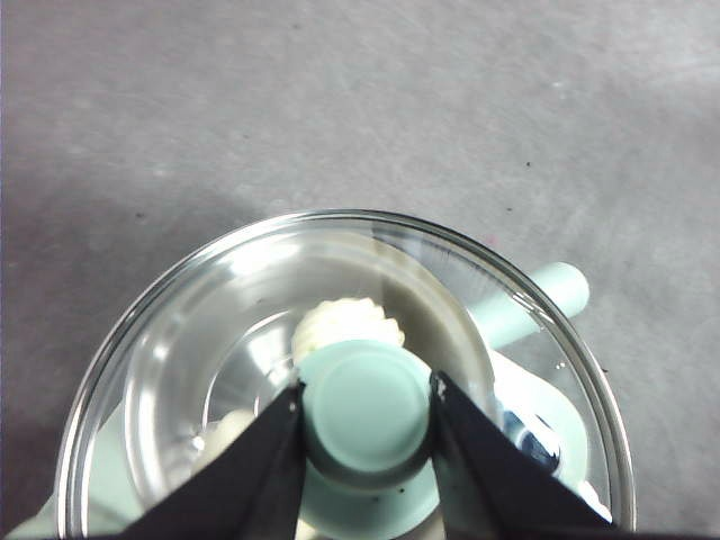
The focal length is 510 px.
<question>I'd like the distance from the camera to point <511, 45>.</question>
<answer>Somewhere near 50.4 cm.</answer>
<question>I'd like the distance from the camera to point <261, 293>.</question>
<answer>Somewhere near 17.8 cm.</answer>
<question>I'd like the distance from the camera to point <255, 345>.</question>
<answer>Somewhere near 18.6 cm.</answer>
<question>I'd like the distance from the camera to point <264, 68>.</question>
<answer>Somewhere near 44.0 cm.</answer>
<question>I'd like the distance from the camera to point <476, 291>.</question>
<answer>Somewhere near 17.8 cm.</answer>
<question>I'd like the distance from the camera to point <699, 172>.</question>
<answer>Somewhere near 48.9 cm.</answer>
